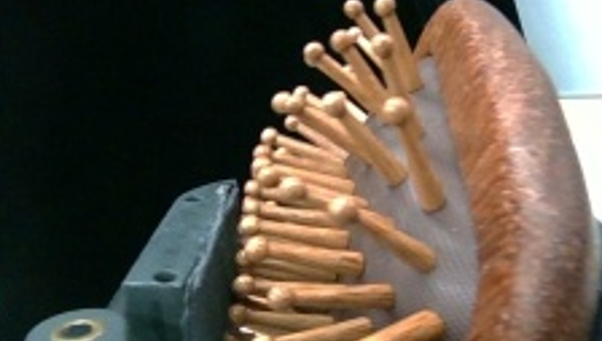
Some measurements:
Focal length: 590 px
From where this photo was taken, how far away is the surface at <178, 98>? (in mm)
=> around 1305 millimetres
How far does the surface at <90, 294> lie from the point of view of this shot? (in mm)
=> around 1248 millimetres
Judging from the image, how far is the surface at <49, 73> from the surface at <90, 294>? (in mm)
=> around 462 millimetres
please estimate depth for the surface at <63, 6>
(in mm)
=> around 1157 millimetres
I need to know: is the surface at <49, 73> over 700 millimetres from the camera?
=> yes
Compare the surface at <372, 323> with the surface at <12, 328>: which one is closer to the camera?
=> the surface at <372, 323>
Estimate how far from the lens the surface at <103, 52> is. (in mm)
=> around 1210 millimetres
